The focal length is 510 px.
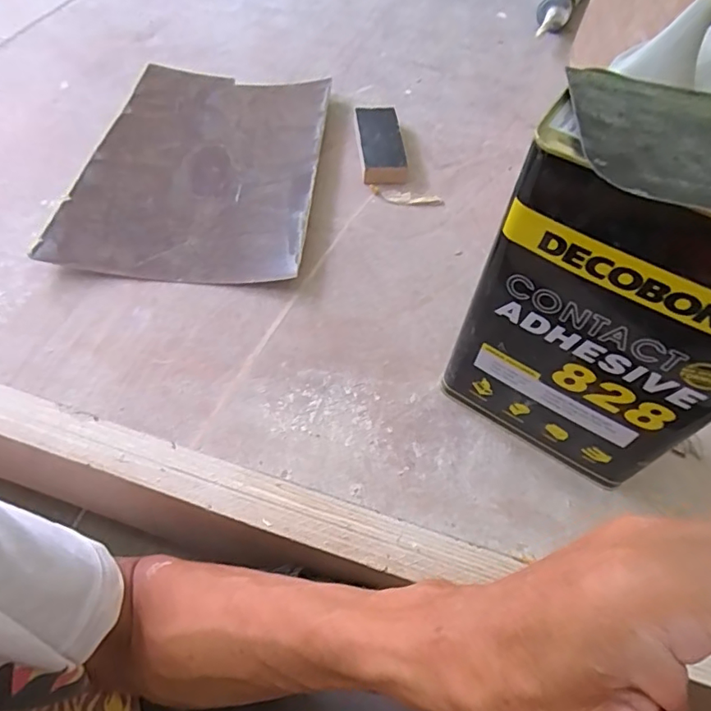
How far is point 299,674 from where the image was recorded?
0.730ft

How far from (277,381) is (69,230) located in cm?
27.4

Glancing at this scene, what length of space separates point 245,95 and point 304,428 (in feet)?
1.696

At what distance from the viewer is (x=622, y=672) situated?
0.398ft

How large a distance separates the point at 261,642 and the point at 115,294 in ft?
1.206

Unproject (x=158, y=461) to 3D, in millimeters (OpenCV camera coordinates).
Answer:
(-138, 74, 352)

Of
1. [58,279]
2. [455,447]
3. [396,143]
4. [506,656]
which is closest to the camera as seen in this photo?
[506,656]

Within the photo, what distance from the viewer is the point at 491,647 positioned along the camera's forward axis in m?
0.153

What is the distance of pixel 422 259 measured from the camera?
1.770ft

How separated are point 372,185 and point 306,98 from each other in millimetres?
196

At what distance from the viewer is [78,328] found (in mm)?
456

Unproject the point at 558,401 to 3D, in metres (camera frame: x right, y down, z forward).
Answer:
(0.146, 0.033, 0.363)

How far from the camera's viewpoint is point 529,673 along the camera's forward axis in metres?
0.139

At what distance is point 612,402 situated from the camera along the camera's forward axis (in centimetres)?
33.0

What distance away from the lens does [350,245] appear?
545 mm

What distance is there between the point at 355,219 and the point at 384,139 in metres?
0.136

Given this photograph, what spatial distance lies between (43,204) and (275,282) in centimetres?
28.1

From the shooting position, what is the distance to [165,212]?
1.790 feet

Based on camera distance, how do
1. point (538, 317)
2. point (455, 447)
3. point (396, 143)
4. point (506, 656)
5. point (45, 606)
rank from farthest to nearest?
point (396, 143), point (455, 447), point (538, 317), point (45, 606), point (506, 656)

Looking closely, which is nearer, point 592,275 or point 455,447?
point 592,275

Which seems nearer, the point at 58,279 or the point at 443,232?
the point at 58,279

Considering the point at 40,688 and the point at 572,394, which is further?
the point at 572,394

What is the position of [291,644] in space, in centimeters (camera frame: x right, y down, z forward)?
(-2.8, 12.5, 21.9)
